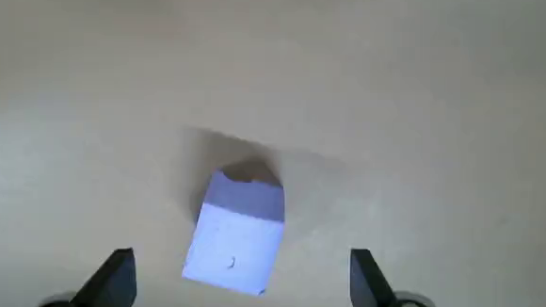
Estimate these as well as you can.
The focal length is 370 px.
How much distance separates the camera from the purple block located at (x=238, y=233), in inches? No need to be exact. 9 inches
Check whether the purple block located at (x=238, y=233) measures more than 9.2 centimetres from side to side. no
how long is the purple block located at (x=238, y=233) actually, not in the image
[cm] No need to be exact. 8 centimetres
